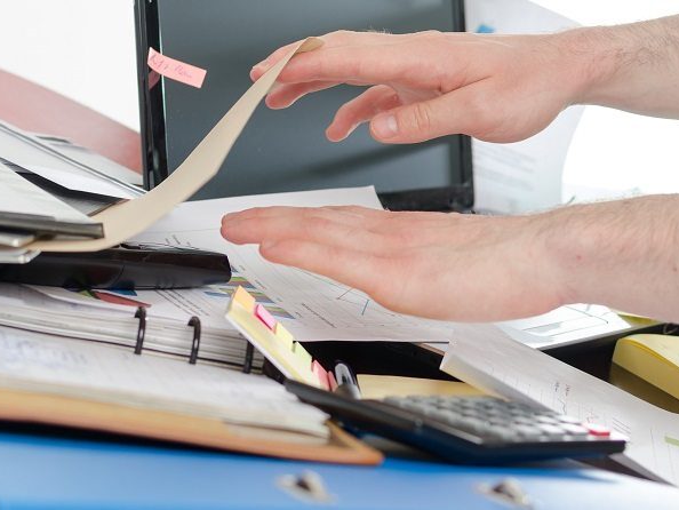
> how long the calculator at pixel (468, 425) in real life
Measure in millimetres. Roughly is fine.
roughly 136 millimeters
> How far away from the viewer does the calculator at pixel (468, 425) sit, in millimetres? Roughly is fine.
roughly 592 millimeters
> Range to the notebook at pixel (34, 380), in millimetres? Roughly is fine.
roughly 543 millimeters
